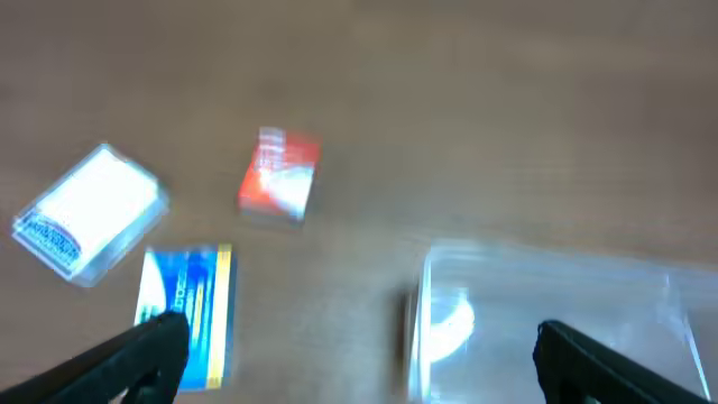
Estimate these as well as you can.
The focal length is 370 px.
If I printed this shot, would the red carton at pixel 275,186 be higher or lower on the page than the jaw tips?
Higher
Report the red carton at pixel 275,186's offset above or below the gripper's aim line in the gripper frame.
7.9 cm down
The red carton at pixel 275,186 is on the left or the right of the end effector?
Left
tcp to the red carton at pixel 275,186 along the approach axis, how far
~27.5 cm
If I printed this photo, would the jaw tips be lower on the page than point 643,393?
No
